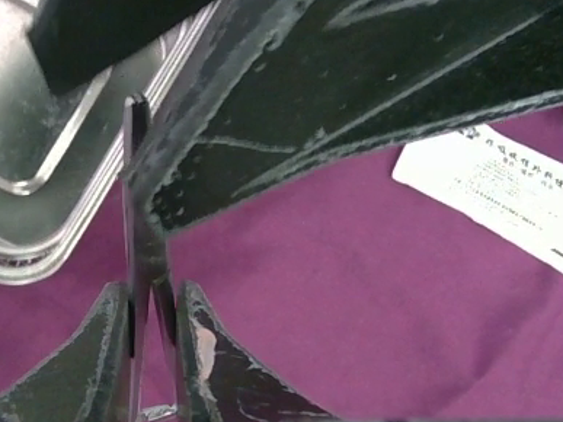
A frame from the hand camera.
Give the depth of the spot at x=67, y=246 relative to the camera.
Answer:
Roughly 24.9 centimetres from the viewpoint.
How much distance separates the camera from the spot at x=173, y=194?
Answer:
I'd estimate 8.3 centimetres.
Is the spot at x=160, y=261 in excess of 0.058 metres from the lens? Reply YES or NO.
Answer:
YES
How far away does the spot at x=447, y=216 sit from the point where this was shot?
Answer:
Approximately 37.2 centimetres.
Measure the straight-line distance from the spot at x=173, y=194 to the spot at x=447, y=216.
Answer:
Close to 30.7 centimetres.
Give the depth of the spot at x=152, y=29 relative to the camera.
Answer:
Approximately 11.1 centimetres.
